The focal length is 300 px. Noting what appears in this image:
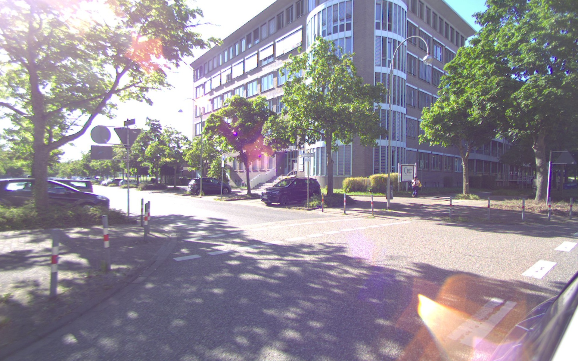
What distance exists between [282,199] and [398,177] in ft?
40.5

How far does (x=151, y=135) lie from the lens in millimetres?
40711

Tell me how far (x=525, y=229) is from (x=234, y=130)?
56.5ft

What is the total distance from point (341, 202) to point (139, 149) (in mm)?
33537

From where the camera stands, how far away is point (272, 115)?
2273cm

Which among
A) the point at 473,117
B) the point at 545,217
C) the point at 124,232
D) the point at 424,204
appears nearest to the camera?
the point at 124,232

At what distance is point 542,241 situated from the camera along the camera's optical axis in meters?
7.51

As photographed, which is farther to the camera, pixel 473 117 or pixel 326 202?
pixel 473 117

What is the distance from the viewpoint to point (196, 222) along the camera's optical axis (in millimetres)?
10552

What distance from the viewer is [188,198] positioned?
2359cm

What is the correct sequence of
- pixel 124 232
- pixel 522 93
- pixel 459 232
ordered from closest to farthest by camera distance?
1. pixel 124 232
2. pixel 459 232
3. pixel 522 93

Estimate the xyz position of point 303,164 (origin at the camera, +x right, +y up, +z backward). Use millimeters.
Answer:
(2226, 1417, -35261)

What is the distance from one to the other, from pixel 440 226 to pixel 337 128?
1035cm

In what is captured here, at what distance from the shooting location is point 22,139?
26.5 m

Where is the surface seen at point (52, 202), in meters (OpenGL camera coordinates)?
(-8.14, -0.84, -10.45)

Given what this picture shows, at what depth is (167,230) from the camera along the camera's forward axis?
8.99 m

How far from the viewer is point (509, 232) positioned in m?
8.91

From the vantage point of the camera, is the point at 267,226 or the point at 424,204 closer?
the point at 267,226

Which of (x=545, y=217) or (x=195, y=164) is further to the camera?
(x=195, y=164)

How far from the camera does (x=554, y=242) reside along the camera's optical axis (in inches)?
289

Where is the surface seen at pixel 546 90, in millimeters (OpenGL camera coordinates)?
(11188, 3570, -12796)

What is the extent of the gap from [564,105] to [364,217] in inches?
391

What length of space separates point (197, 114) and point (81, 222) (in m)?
52.7
